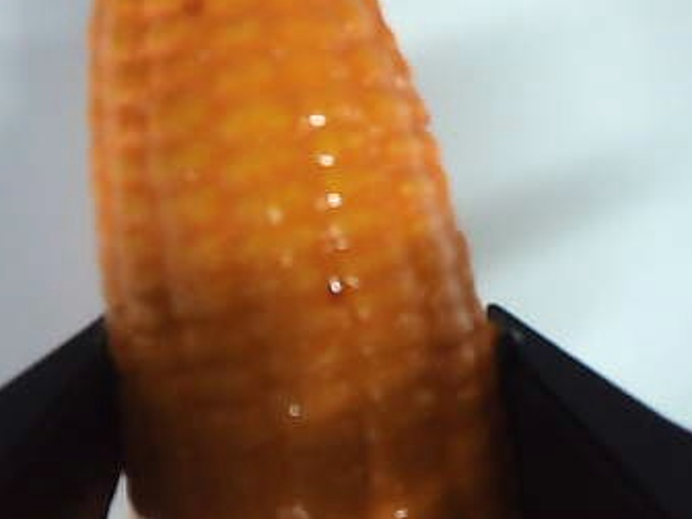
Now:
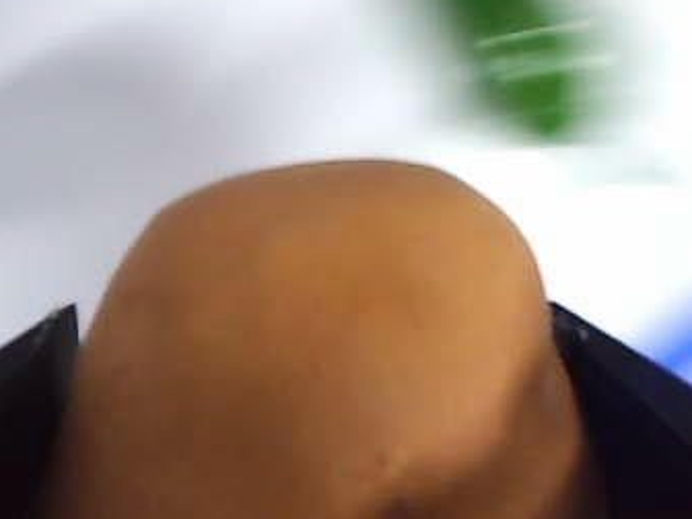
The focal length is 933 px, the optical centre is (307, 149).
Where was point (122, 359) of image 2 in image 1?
moved
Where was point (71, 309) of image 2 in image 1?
on the gripper
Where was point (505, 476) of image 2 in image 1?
moved
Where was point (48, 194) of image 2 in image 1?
out of view
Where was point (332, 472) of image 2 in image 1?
moved
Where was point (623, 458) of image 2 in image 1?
on the gripper
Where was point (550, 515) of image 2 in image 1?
on the gripper
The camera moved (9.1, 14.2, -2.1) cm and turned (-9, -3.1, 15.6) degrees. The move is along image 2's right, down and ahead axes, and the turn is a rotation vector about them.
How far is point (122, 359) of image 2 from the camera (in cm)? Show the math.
Same point in image 1: it moved, so can't triangulate
Depth by eye ≈ 10.2 cm
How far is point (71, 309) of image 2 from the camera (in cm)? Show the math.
Same point in image 1: it moves with the camera, so can't triangulate
Depth by eye ≈ 13.1 cm
